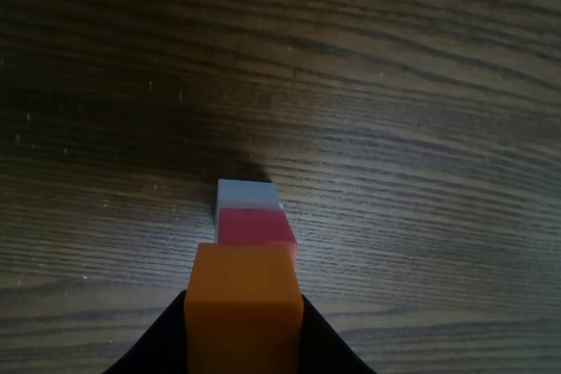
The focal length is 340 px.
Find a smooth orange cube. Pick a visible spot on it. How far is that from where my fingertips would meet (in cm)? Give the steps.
Where the fingertips would meet: pixel (238, 312), depth ≈ 9.6 cm
Smooth orange cube: pixel (243, 300), depth ≈ 7.9 cm
Ahead = object depth − fingertip depth = 7.9 − 9.6 = -1.7 cm
Right of the fingertips ≈ 0.1 cm
Down from the fingertips ≈ -0.9 cm
Total distance = √(ahead² + right² + down²) = √((-1.7)² + 0.1² + (-0.9)²) = 1.9 cm
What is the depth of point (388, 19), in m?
0.14
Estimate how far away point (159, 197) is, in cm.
15.7
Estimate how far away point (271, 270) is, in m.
0.09
